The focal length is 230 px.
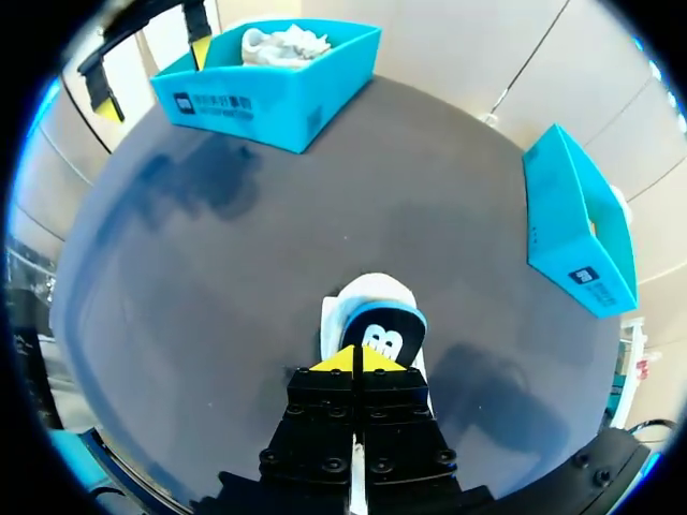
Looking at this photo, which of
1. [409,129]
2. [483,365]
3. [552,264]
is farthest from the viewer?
[409,129]

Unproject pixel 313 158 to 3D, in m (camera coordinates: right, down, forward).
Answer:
(-0.066, -0.156, 0.304)

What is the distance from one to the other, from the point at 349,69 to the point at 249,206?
276mm

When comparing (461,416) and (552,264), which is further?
(552,264)

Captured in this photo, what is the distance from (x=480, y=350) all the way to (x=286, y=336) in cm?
25.1

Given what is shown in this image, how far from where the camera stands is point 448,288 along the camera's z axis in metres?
0.28

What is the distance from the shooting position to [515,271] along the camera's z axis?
0.992 feet

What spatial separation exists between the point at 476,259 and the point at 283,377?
296mm

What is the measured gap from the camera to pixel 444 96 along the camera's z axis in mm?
1131

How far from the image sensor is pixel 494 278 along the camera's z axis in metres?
0.29

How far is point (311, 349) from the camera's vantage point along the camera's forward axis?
23.5 centimetres

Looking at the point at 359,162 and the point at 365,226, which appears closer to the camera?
the point at 365,226

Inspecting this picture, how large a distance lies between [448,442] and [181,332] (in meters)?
0.38

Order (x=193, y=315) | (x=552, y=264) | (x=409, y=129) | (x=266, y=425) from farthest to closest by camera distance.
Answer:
(x=409, y=129) > (x=552, y=264) > (x=193, y=315) > (x=266, y=425)

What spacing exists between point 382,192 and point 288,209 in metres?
0.13

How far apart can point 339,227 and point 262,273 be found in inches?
4.31

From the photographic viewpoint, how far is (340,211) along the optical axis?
0.28m

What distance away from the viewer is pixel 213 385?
202 millimetres

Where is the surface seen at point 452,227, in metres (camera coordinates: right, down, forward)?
(0.135, -0.052, 0.304)

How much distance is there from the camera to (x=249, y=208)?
26.9 centimetres

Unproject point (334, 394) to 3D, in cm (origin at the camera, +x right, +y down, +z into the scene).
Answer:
(-0.9, 4.5, 6.9)

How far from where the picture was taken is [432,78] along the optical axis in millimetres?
1048

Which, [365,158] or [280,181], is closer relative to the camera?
[280,181]
